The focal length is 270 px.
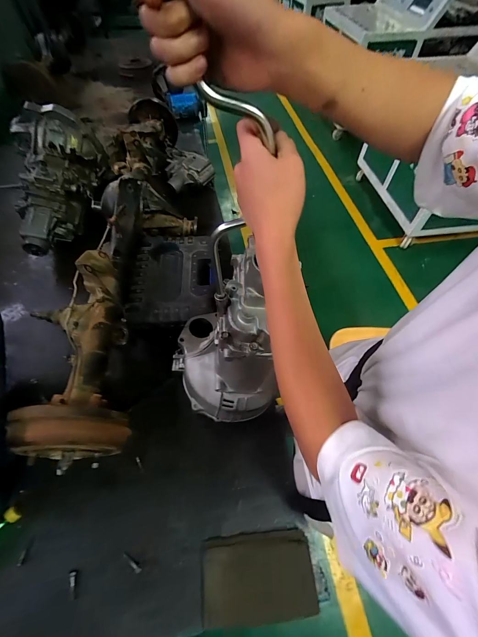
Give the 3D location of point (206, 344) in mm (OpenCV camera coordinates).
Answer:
(-78, 62, 649)

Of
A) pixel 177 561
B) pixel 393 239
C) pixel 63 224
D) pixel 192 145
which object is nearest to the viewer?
pixel 177 561

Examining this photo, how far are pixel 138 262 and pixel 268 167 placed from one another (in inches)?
29.13

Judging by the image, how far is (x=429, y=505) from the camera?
6.72 inches

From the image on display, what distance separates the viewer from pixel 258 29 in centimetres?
20.9

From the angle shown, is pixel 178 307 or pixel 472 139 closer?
pixel 472 139

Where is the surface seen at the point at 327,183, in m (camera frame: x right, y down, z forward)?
(0.658, -1.007, 2.017)

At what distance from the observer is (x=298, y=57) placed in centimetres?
22.7

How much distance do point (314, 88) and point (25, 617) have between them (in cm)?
96.2

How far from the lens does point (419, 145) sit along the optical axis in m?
0.328

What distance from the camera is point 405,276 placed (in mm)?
2035

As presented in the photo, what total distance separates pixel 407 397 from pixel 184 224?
37.15 inches

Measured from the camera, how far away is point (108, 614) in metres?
0.521

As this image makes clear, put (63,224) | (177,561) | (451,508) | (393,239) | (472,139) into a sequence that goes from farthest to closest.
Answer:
(393,239)
(63,224)
(177,561)
(472,139)
(451,508)

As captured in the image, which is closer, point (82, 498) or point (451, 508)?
point (451, 508)

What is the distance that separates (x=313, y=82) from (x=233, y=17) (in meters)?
0.086

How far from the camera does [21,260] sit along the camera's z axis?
40.76 inches

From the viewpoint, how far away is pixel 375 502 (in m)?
0.197

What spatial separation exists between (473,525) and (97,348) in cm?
69.6

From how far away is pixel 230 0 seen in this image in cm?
19.7

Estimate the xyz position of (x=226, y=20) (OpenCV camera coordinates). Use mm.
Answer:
(-10, -227, 205)

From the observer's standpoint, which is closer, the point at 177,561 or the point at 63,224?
the point at 177,561

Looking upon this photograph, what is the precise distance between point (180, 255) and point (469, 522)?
0.923 metres
